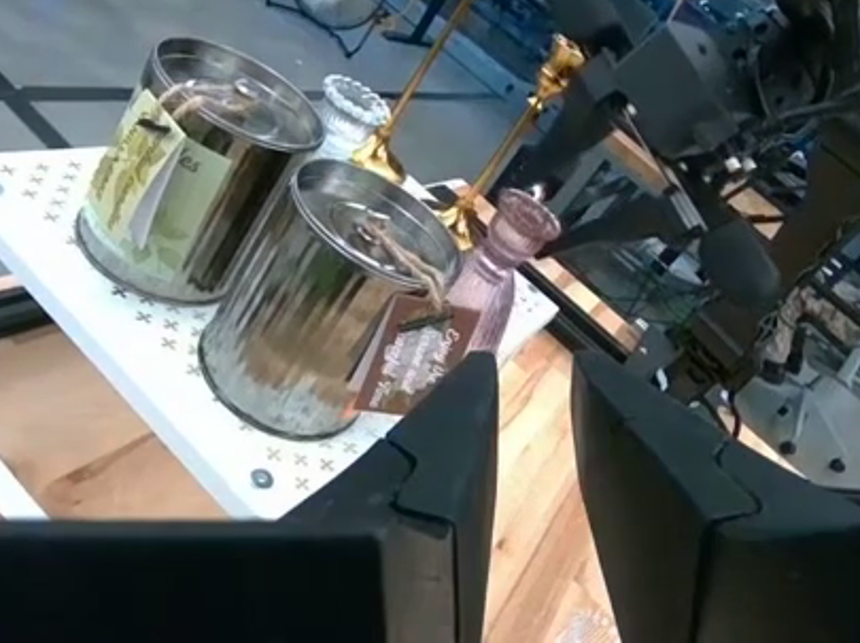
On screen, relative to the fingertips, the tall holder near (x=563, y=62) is higher.
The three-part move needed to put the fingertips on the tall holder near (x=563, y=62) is 1 inch to the right, 1 inch up and 11 inches forward.
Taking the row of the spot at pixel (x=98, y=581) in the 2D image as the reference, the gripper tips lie above it.
